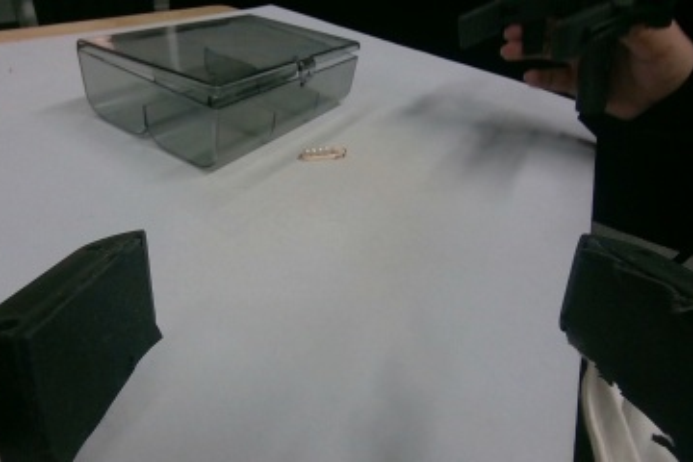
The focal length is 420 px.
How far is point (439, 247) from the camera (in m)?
0.24
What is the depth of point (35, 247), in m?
0.19
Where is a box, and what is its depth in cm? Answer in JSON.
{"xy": [210, 83], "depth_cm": 23.9}
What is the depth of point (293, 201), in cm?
25.5
